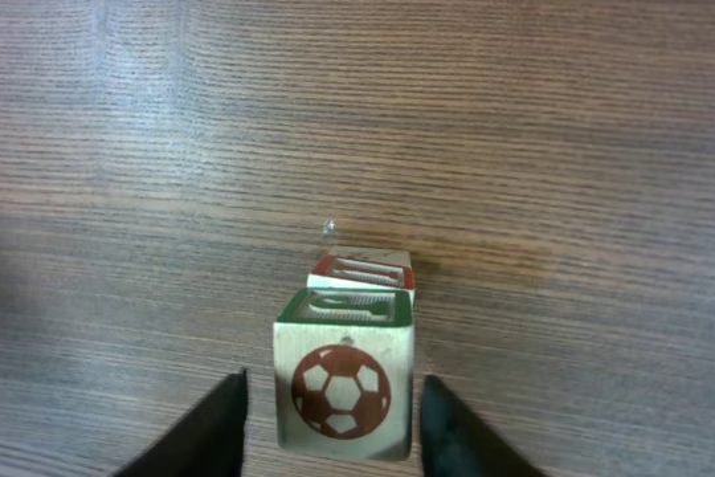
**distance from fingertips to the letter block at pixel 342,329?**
Approximately 1.7 centimetres

